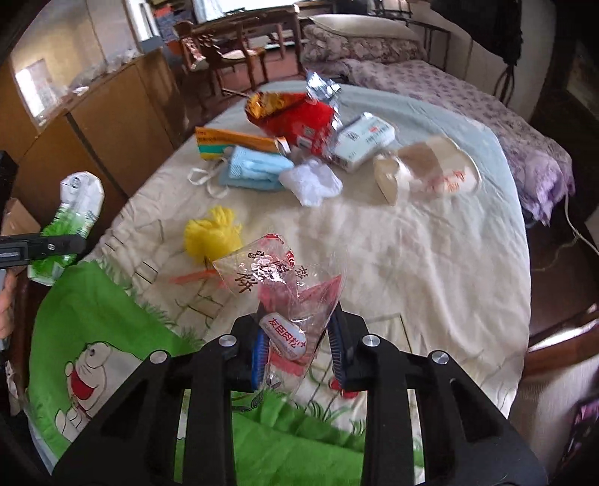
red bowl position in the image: Not in this picture
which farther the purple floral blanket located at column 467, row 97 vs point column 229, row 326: The purple floral blanket located at column 467, row 97
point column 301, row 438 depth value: 108 mm
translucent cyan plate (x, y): Translucent cyan plate not visible
